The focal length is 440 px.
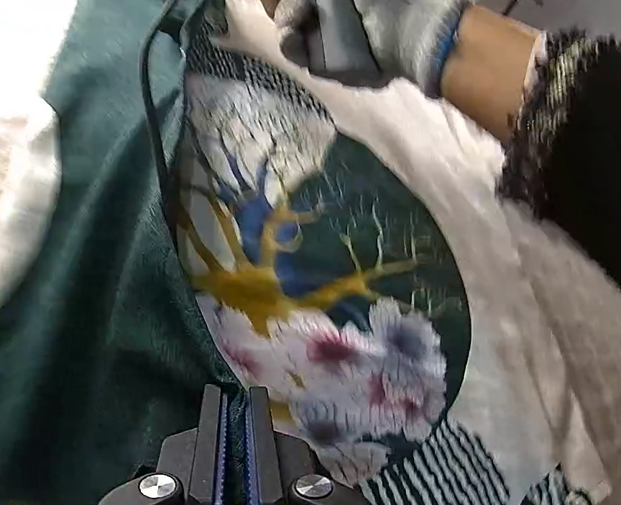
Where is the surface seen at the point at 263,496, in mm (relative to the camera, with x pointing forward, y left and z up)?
(74, 7, -45)

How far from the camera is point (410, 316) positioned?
24.8 cm

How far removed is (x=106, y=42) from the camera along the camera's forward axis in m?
0.285

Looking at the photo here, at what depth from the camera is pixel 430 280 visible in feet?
0.906

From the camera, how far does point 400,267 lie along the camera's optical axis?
0.270 m

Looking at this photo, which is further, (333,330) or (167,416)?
(333,330)

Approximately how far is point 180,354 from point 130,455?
4.5 cm

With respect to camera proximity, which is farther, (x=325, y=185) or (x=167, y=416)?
(x=325, y=185)

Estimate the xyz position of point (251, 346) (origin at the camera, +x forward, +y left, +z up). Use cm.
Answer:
(19.0, 2.6, -4.1)

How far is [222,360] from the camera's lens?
17.1cm

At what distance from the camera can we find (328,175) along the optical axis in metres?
0.291

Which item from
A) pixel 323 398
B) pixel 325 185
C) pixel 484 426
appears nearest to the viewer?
pixel 323 398

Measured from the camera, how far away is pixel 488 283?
1.021ft

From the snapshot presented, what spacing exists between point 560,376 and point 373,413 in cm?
19.0

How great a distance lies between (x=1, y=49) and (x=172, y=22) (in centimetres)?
14.5

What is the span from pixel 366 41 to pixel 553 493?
0.281 meters

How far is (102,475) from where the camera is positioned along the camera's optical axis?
5.04 inches

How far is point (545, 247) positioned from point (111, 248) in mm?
406

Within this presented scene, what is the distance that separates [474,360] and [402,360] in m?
0.062

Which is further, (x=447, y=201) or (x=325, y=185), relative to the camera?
(x=447, y=201)

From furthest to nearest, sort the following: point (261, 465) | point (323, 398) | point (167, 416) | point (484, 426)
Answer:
point (484, 426)
point (323, 398)
point (167, 416)
point (261, 465)

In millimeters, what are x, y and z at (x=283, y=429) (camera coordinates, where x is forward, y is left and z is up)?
(171, 9, -72)

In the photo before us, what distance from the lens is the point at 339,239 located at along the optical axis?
0.848ft
